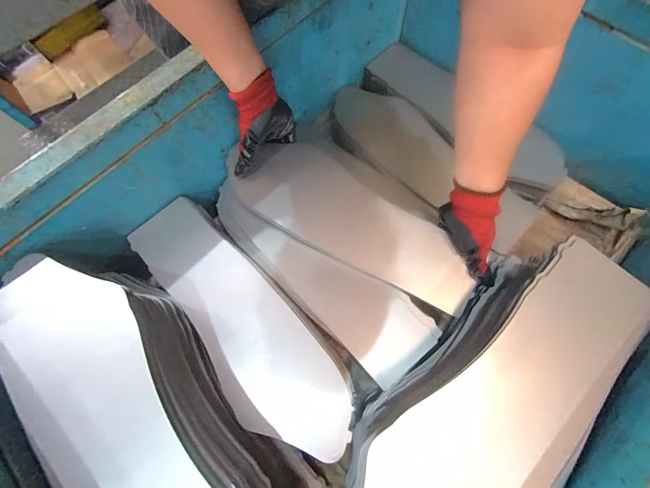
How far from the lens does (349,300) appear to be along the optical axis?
0.476 m

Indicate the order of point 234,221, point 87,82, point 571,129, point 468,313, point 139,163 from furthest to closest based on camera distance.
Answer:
point 87,82
point 571,129
point 234,221
point 468,313
point 139,163

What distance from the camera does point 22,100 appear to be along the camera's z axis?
4.713 ft

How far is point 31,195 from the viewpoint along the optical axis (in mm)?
353

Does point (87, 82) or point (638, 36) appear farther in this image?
point (87, 82)

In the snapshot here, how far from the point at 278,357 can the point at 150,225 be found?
11.80 inches

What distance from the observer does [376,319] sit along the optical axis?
46.7 centimetres

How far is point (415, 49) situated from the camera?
707mm

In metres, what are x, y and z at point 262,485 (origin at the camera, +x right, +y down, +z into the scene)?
(-0.069, 0.266, 0.338)

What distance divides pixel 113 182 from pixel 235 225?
18.6 cm

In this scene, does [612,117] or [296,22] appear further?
[612,117]

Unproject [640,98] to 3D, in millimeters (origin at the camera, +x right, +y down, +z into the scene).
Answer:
(511, -236, 495)

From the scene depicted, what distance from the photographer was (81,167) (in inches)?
14.53

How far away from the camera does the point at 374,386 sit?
0.537m

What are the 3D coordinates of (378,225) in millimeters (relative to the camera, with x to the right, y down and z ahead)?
(88, -30, 501)

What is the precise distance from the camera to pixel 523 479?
0.301 metres

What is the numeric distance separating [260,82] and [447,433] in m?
0.507

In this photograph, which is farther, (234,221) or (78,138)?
(234,221)

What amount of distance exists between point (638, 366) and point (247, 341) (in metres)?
0.493

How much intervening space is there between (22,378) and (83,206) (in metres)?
0.212

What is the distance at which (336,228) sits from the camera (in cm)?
50.9

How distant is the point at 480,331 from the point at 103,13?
2.035 metres

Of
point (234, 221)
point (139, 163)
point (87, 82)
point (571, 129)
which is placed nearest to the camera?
point (139, 163)
